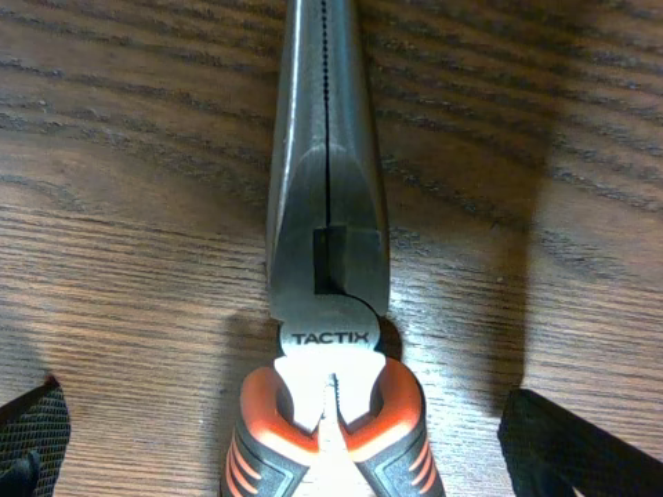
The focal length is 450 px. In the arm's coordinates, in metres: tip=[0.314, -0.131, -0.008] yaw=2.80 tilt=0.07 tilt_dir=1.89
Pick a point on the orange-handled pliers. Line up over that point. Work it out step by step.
Orange-handled pliers: pixel (325, 229)
Where the gripper would land: (282, 411)
Error right in the picture ≈ 0.005 m
Error up in the picture ≈ 0.048 m
Picture right, in the arm's axes = (cos(yaw), sin(yaw)) = (cos(2.80), sin(2.80)) = (-0.942, 0.335)
Picture up, in the arm's axes = (-sin(yaw), cos(yaw)) = (-0.335, -0.942)
Move = error right × picture right + error up × picture up = 0.005 × (-0.942, 0.335) + 0.048 × (-0.335, -0.942) = (-0.021, -0.044) m
Goal = tip + move = (0.314, -0.131) + (-0.021, -0.044) = (0.293, -0.175) m
Distance to move = √((-0.021)² + (-0.044)²) = 0.049 m
Lined up to begin with (within 0.02 m)? 0.049 ≥ 0.02, so no
